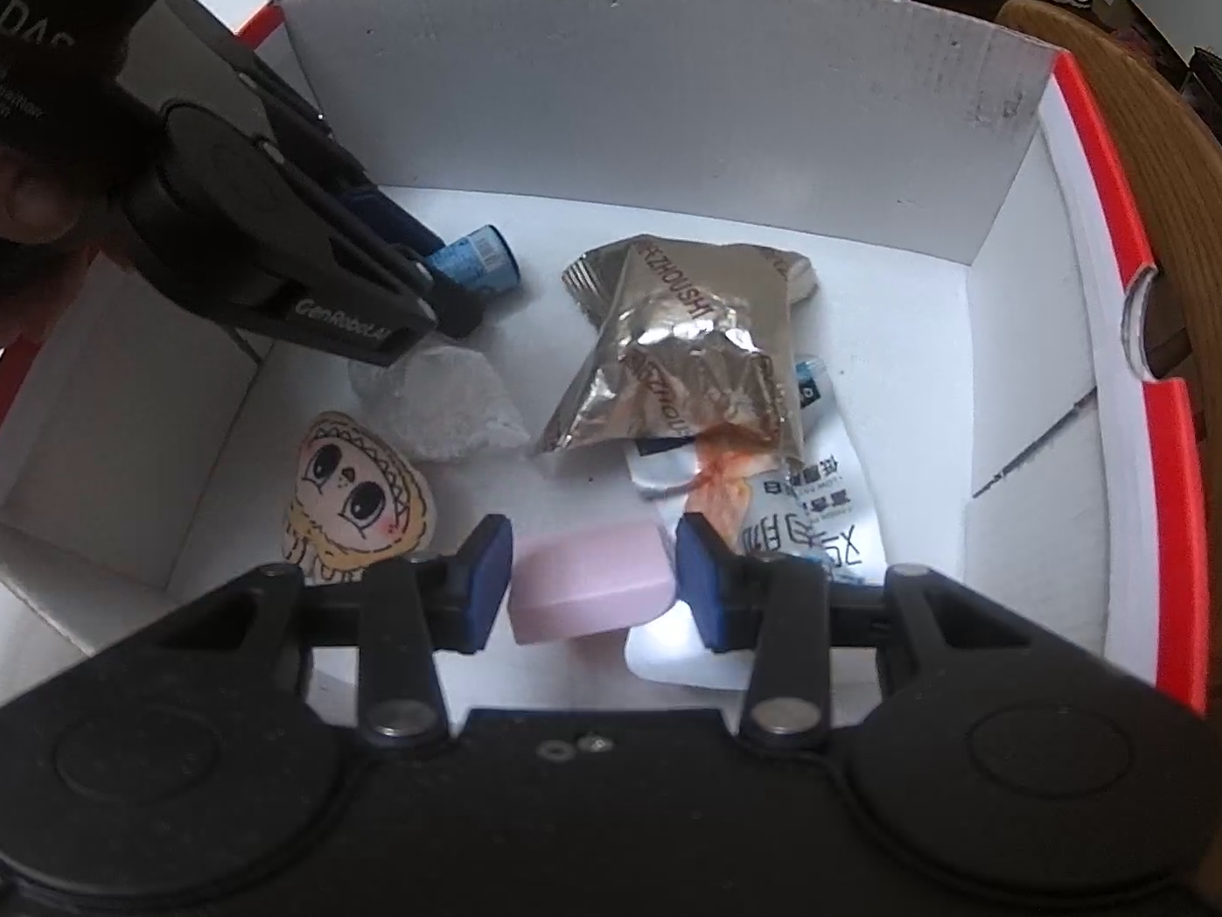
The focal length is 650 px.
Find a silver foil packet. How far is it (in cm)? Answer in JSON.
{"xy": [691, 353], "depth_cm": 17.8}
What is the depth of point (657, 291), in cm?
18.8
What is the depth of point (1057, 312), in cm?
14.5
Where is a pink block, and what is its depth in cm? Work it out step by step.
Pixel: (599, 579)
Endpoints: (583, 529), (596, 633)
Size in the image = √((596 - 583)² + (633 - 529)²) = 105 px
True size ≈ 2.4 cm
Depth = focal length · true size / size in the image = 650 · 2.4 / 105 = 14.9 cm
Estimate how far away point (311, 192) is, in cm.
13.5
